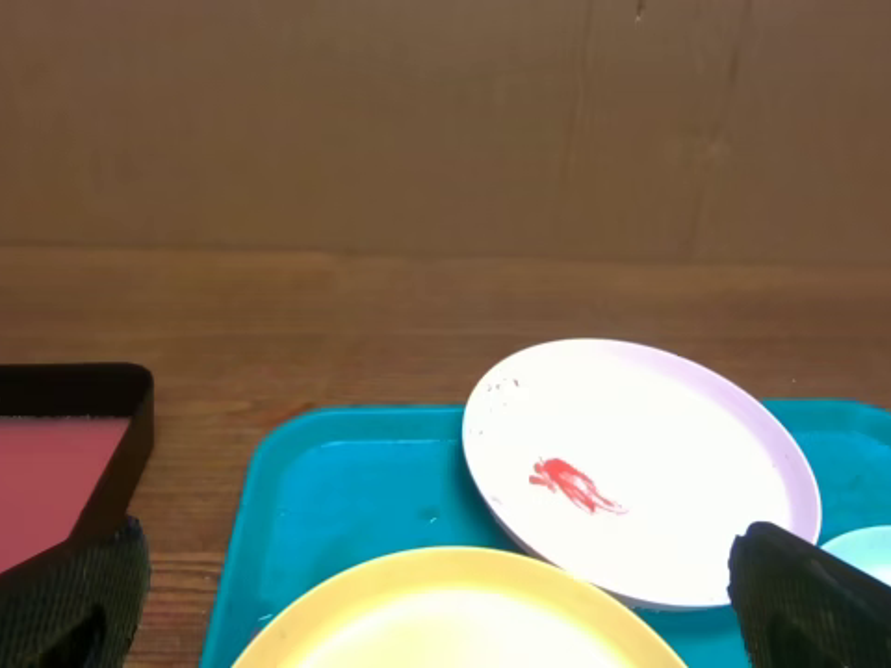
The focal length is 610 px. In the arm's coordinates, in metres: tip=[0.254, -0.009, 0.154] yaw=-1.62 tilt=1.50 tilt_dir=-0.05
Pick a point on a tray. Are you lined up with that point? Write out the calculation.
Tray: pixel (349, 501)
Spot straight below the gripper: below the image
Offset right in the image ≈ -0.037 m
Offset up in the image ≈ 0.163 m
Image right, in the arm's axes = (cos(yaw), sin(yaw)) = (cos(-1.62), sin(-1.62)) = (-0.049, -0.999)
Image up, in the arm's axes = (-sin(yaw), cos(yaw)) = (0.999, -0.049)
Move = offset right × image right + offset up × image up = -0.037 × (-0.049, -0.999) + 0.163 × (0.999, -0.049) = (0.165, 0.029) m
Goal = tip + move = (0.254, -0.009) + (0.165, 0.029) = (0.419, 0.020) m
Distance to move = √(0.165² + 0.029²) = 0.168 m
Lined up (within 0.02 m)? 0.168 ≥ 0.02, so no
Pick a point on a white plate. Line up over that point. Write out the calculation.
White plate: pixel (663, 446)
Spot straight below the gripper: below the image
Offset right in the image ≈ 0.140 m
Offset up in the image ≈ 0.207 m
Image right, in the arm's axes = (cos(yaw), sin(yaw)) = (cos(-1.62), sin(-1.62)) = (-0.049, -0.999)
Image up, in the arm's axes = (-sin(yaw), cos(yaw)) = (0.999, -0.049)
Move = offset right × image right + offset up × image up = 0.140 × (-0.049, -0.999) + 0.207 × (0.999, -0.049) = (0.200, -0.150) m
Goal = tip + move = (0.254, -0.009) + (0.200, -0.150) = (0.454, -0.159) m
Distance to move = √(0.200² + (-0.150)²) = 0.250 m
Lined up before the move (within 0.02 m)? 0.250 ≥ 0.02, so no
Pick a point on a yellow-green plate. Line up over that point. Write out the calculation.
Yellow-green plate: pixel (459, 622)
Spot straight below the gripper: below the image
Offset right in the image ≈ 0.018 m
Offset up in the image ≈ 0.094 m
Image right, in the arm's axes = (cos(yaw), sin(yaw)) = (cos(-1.62), sin(-1.62)) = (-0.049, -0.999)
Image up, in the arm's axes = (-sin(yaw), cos(yaw)) = (0.999, -0.049)
Move = offset right × image right + offset up × image up = 0.018 × (-0.049, -0.999) + 0.094 × (0.999, -0.049) = (0.093, -0.023) m
Goal = tip + move = (0.254, -0.009) + (0.093, -0.023) = (0.347, -0.032) m
Distance to move = √(0.093² + (-0.023)²) = 0.096 m
Lined up before the move (within 0.02 m)? 0.096 ≥ 0.02, so no
